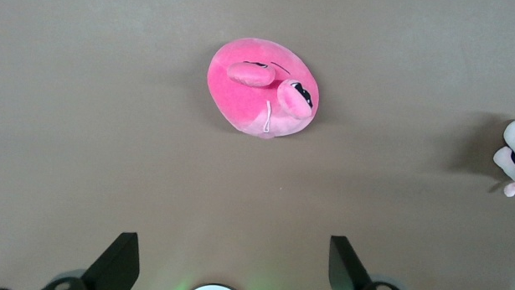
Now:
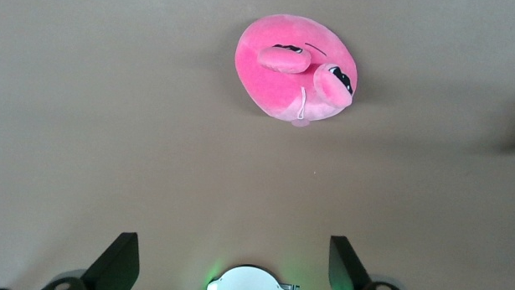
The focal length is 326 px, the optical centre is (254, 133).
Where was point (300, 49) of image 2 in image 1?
[265, 65]
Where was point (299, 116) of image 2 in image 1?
[265, 130]
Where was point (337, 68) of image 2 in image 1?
[299, 84]
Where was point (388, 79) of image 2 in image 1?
[347, 101]
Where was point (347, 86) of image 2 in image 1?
[308, 100]
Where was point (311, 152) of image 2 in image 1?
[277, 169]
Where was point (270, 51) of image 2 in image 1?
[238, 65]
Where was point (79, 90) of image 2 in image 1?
[53, 103]
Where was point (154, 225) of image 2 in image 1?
hidden
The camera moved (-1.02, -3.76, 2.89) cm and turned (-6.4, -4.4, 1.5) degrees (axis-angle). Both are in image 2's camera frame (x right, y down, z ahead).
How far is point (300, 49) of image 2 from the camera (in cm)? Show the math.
Match in image 1: (265, 65)
Lens distortion: small
With the camera's turn undone = (265, 65) rotated by (6.4, 4.4, -1.5) degrees = (289, 25)
Shift in y = 25 - 49 = -24 px
Pixels from centre = 25 - 133 = -108 px
Depth = (focal length * move down - pixels from centre * move ahead) / shift = (326 * (-3.76) - (-108) * 2.89) / (-24) = (-1225.76 - (-312.12)) / (-24) = -913.64 / (-24) = 38.1 cm
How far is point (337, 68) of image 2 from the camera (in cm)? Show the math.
Match in image 1: (299, 84)
Lens distortion: small
With the camera's turn undone = (299, 84) rotated by (6.4, 4.4, -1.5) degrees = (324, 43)
Shift in y = 43 - 68 = -25 px
Pixels from centre = 43 - 133 = -90 px
Depth = (focal length * move down - pixels from centre * move ahead) / shift = (326 * (-3.76) - (-90) * 2.89) / (-25) = (-1225.76 - (-260.1)) / (-25) = -965.66 / (-25) = 38.6 cm
